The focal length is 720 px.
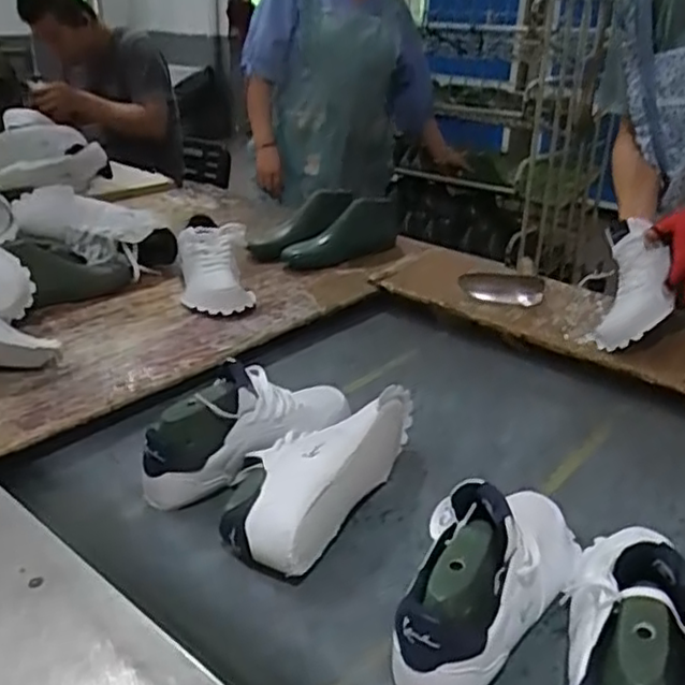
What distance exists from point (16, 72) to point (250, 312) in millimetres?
1336

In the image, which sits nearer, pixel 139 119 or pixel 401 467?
pixel 401 467

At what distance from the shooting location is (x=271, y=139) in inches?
81.00

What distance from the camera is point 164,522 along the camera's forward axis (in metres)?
0.769

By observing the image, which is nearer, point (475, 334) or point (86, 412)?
point (86, 412)

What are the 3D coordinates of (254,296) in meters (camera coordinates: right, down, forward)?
(-0.148, -0.077, 1.226)

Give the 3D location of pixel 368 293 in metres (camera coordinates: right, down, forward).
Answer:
(0.046, -0.086, 1.268)

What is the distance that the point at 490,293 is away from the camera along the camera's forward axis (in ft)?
3.979

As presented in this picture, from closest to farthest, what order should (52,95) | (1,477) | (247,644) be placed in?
(247,644) → (1,477) → (52,95)

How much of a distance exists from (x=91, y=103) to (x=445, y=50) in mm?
1104

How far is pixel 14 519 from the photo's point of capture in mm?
742

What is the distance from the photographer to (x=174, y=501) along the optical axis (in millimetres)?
789

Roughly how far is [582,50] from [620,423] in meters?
1.416

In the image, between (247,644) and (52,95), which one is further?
(52,95)

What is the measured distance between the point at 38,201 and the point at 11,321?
0.911 feet

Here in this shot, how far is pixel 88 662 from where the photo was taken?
577 mm

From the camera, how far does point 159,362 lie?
3.354 ft

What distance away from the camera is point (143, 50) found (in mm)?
2208

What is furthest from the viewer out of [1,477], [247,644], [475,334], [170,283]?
[170,283]

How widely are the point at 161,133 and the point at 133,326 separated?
4.222 feet

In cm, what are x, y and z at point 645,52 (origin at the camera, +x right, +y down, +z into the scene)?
(50.7, -48.5, 120.9)

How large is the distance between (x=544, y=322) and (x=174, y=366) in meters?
0.579

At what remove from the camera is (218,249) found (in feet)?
4.047
